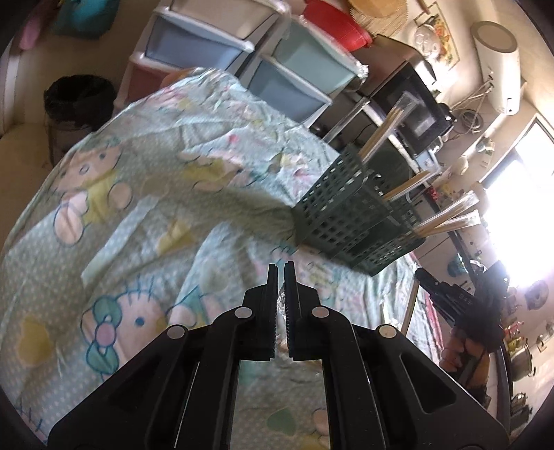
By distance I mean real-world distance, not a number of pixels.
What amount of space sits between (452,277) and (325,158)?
1424 mm

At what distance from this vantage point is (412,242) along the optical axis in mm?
274

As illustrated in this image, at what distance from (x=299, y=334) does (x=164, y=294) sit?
104 mm

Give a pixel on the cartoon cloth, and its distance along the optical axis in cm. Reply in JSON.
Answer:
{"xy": [145, 214], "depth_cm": 15.4}

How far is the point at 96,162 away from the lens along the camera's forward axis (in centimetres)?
14.0

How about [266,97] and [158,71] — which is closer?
[158,71]

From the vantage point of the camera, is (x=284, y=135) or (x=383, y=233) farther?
(x=284, y=135)

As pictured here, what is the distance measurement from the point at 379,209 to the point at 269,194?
13.8cm

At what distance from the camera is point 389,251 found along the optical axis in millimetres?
287

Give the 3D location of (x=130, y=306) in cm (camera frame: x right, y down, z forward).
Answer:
(-9.3, 5.2, 10.6)

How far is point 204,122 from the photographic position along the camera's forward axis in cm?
29.0

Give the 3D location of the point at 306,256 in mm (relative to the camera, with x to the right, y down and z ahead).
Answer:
(35, 38, 253)

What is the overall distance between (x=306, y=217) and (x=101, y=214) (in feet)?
0.73

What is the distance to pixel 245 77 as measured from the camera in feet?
1.89

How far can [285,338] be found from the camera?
6.52 inches

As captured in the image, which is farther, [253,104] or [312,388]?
[253,104]

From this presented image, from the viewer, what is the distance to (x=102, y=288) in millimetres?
98

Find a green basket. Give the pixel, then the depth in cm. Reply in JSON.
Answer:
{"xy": [347, 221], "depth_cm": 23.7}

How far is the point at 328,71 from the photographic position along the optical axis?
1.836ft
